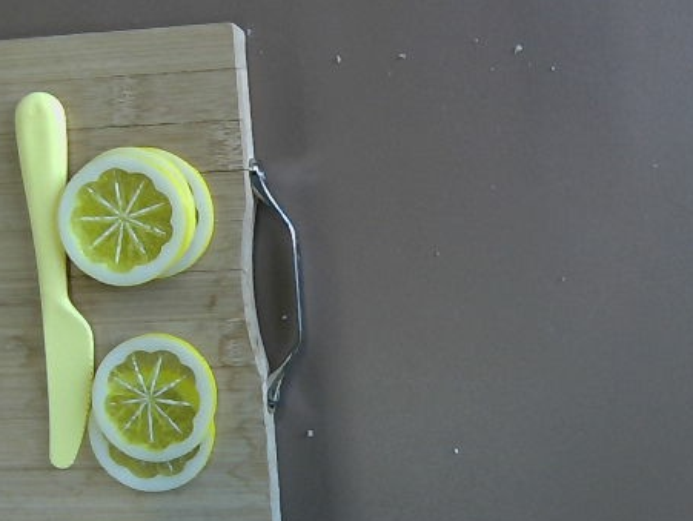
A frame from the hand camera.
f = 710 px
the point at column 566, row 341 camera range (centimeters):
32.7
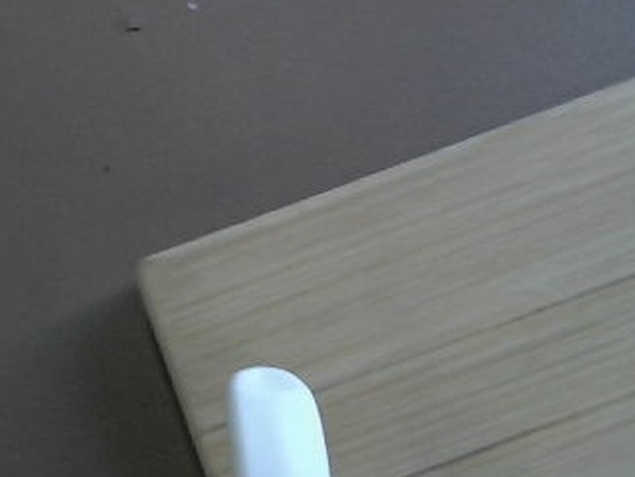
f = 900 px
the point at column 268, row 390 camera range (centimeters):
13.3
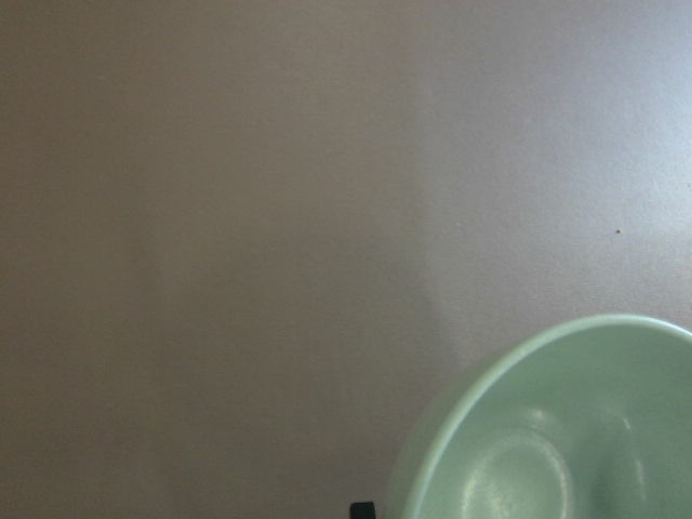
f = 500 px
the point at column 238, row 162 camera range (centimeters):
22.4
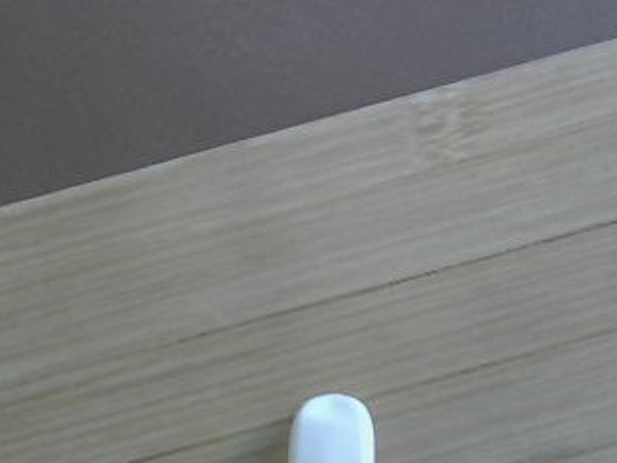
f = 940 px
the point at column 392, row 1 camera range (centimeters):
24.1
